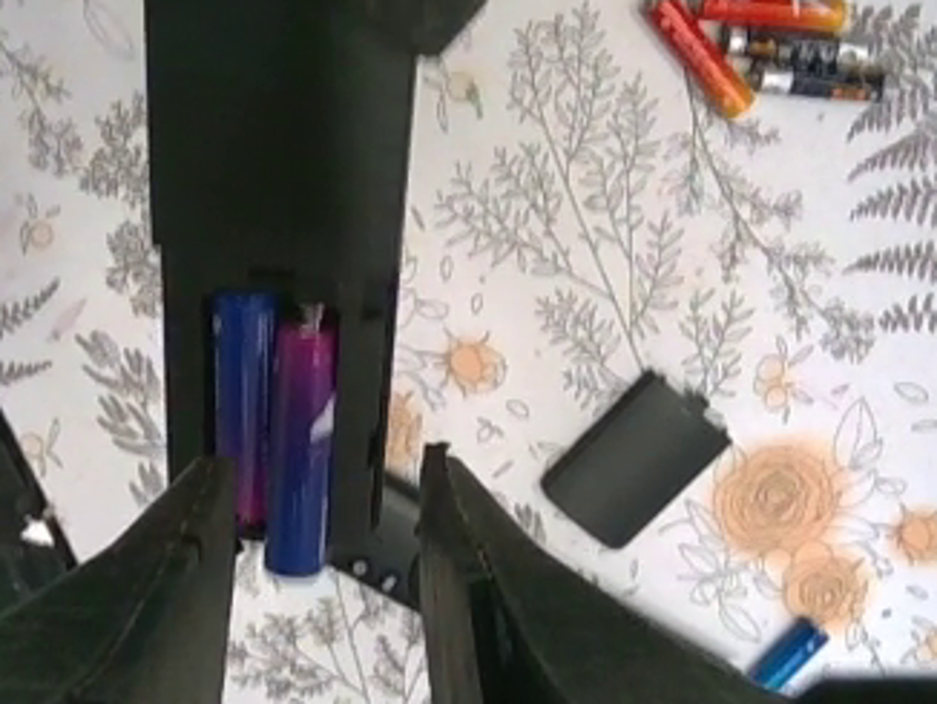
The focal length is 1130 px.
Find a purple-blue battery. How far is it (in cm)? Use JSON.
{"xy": [308, 340], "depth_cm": 17.6}
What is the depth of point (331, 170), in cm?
16.2
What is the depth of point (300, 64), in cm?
15.5
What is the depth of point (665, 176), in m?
0.355
